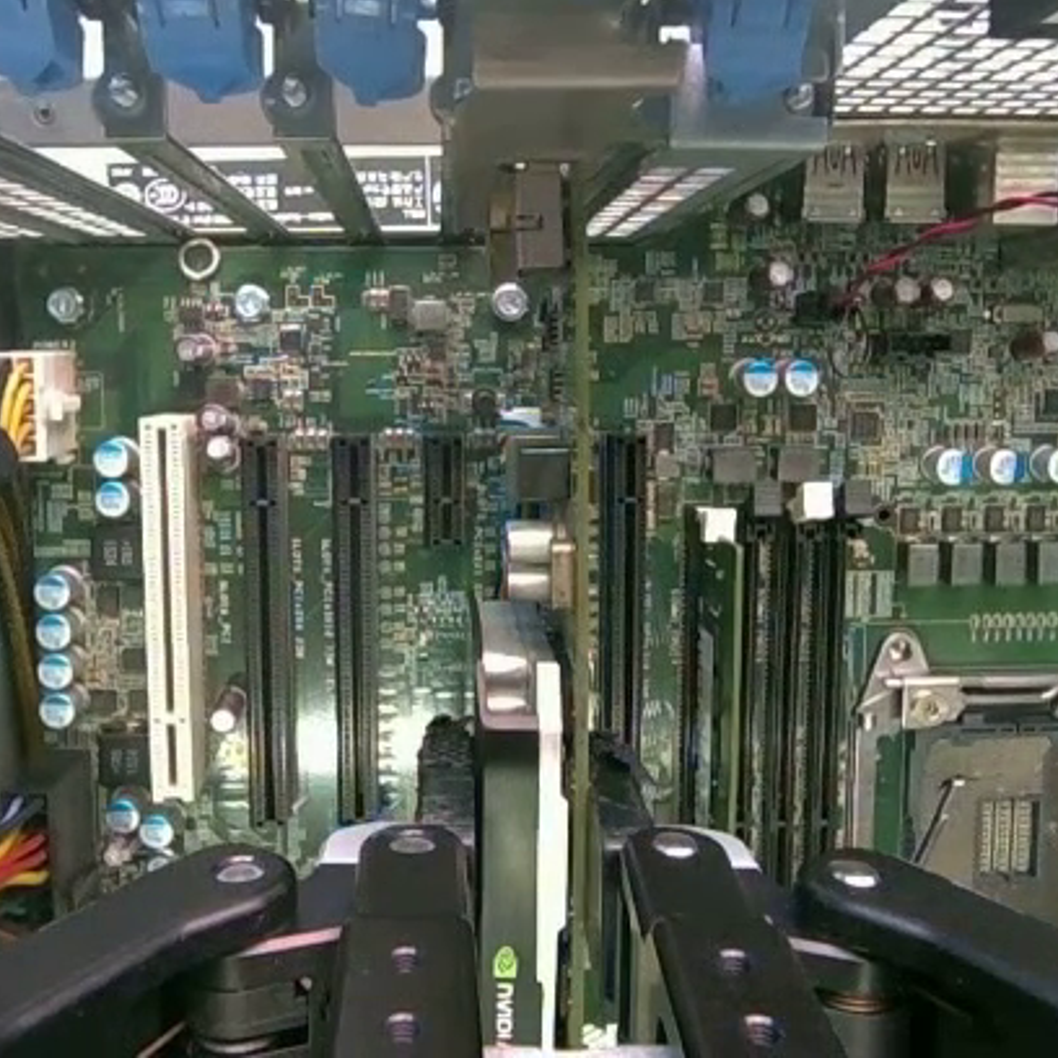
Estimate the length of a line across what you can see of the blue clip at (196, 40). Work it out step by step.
Real size ≈ 1.2 cm
Edges: (147, 46), (257, 33)
Size in the image = sqrt((257 - 147)^2 + (46 - 33)^2) = 111 px
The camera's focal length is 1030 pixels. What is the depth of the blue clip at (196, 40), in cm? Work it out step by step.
Depth = focal length * real size / size in the image = 1030 * 1.2 / 111 = 11.1 cm
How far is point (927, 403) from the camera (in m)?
0.237
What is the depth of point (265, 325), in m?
0.232
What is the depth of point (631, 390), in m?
0.235
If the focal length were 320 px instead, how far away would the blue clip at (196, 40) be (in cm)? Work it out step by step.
Depth = focal length * real size / size in the image = 320 * 1.2 / 111 = 3.5 cm
